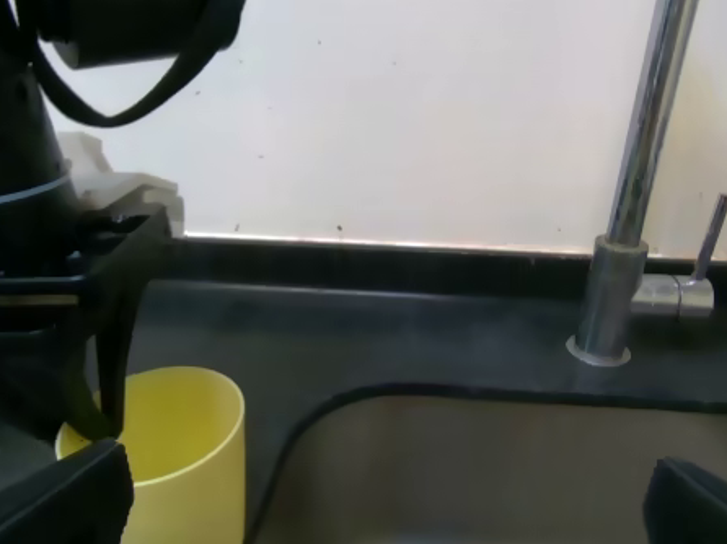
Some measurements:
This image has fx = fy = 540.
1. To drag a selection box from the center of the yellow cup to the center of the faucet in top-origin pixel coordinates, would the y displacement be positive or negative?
Negative.
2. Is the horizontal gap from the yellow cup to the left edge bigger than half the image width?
No.
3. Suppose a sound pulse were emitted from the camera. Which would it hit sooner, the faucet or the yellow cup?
The yellow cup.
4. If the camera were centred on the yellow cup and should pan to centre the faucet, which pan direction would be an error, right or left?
Left.
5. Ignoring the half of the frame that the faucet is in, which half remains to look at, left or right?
Left.
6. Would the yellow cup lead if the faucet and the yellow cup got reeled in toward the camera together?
Yes.
